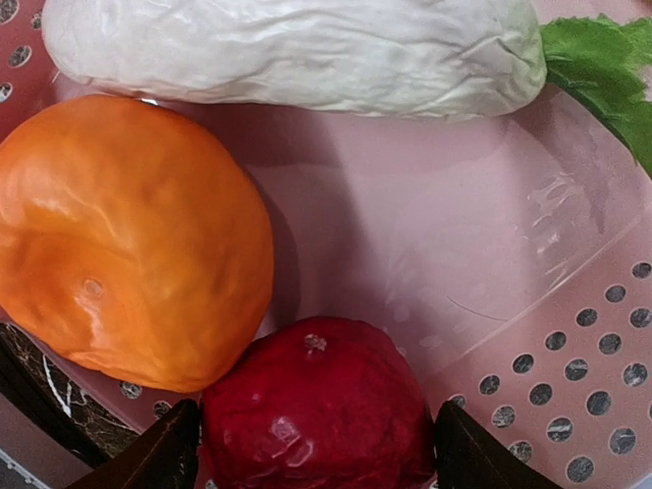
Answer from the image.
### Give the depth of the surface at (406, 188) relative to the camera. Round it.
~0.11 metres

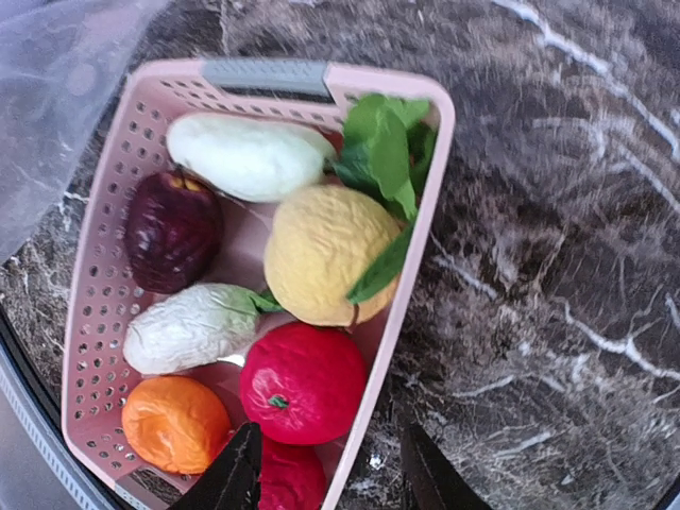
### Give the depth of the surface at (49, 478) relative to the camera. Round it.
~0.34 metres

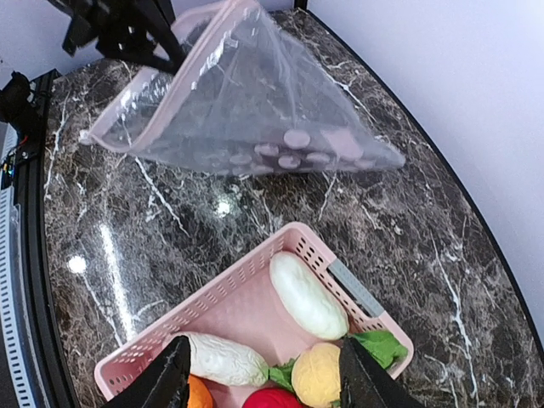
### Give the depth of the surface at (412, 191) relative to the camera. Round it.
~0.44 metres

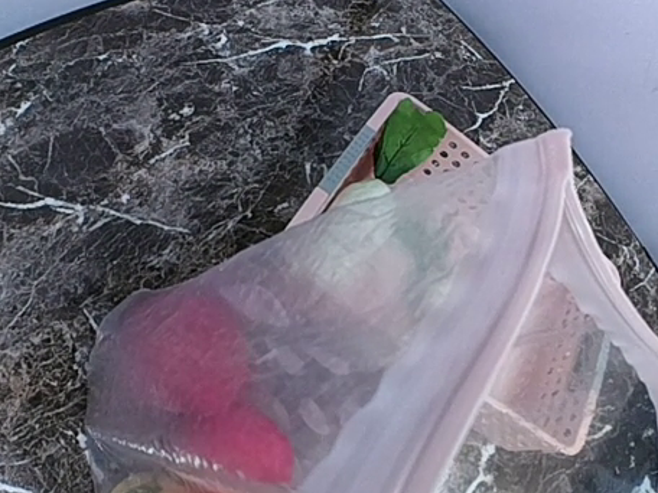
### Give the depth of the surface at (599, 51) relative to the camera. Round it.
~0.59 metres

